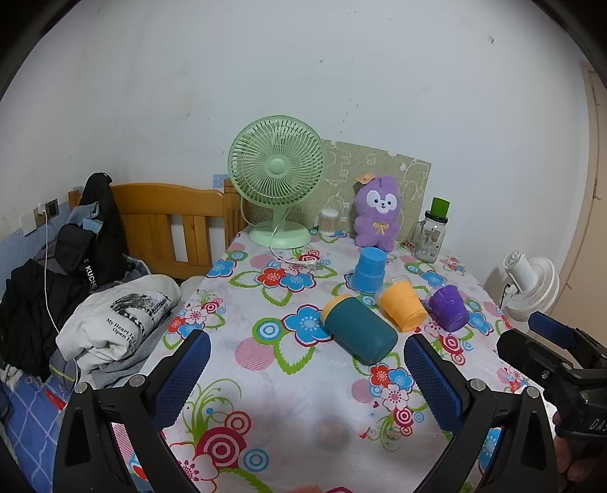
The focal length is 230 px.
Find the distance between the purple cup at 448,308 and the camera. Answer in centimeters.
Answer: 36.0 centimeters
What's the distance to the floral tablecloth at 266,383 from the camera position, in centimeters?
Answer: 26.5 centimeters
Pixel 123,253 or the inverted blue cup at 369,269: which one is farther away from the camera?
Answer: Pixel 123,253
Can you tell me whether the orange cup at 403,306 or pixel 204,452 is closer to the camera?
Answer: Pixel 204,452
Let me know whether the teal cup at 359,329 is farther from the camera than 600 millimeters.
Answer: Nope
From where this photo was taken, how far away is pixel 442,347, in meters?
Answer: 0.336 meters
